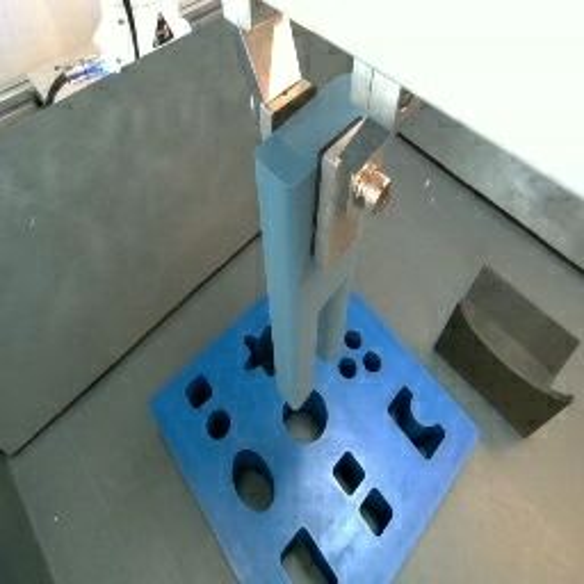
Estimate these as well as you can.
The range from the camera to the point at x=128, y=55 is 59 centimetres.
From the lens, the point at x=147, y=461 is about 37 centimetres away.
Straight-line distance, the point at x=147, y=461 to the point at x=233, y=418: 11 centimetres.
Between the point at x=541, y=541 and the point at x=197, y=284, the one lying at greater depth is the point at x=197, y=284.
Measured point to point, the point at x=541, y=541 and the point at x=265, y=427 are 28 centimetres apart.
